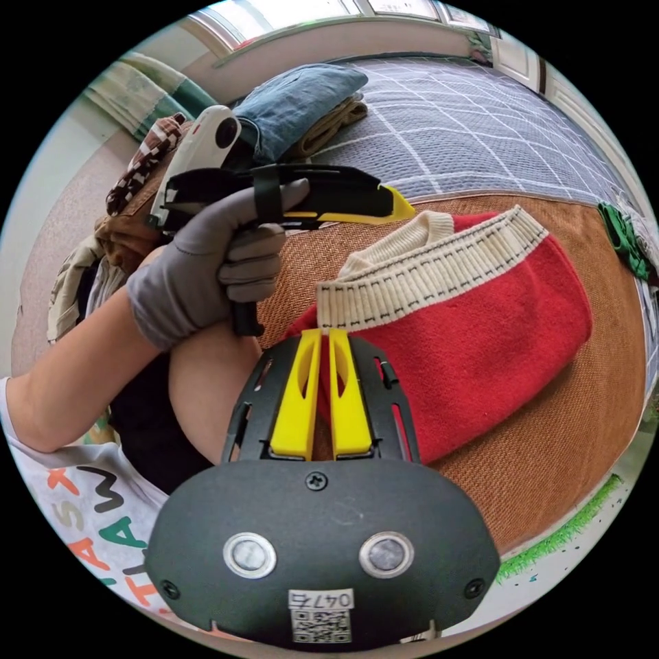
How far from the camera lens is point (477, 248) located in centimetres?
19.9

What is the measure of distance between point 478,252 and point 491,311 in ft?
0.27

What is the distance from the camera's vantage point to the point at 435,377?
0.634 feet

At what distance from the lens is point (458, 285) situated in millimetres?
202

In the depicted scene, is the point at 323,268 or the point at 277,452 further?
the point at 323,268

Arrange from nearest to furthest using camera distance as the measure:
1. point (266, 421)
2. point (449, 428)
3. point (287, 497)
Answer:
point (287, 497) → point (266, 421) → point (449, 428)

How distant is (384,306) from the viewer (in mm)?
221

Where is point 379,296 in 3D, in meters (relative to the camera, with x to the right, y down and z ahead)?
(0.057, -0.048, 0.224)

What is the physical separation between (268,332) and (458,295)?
0.28 metres

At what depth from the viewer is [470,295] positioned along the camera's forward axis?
0.20m

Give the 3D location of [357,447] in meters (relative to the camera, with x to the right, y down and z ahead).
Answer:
(0.009, 0.039, 0.061)

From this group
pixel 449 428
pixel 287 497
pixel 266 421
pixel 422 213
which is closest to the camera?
pixel 287 497

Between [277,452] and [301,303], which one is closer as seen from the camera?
[277,452]

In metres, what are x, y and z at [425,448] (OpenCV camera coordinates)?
(0.106, 0.126, 0.181)

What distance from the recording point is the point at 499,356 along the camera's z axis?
0.588ft

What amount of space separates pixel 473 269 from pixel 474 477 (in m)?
0.29

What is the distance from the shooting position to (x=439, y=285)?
0.678 feet

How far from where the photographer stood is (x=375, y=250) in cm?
25.1

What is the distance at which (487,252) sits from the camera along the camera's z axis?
19.3 cm

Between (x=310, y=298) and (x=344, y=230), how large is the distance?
0.12m

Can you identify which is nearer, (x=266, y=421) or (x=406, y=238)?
(x=266, y=421)

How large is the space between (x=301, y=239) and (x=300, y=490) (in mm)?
321

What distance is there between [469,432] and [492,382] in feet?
0.21
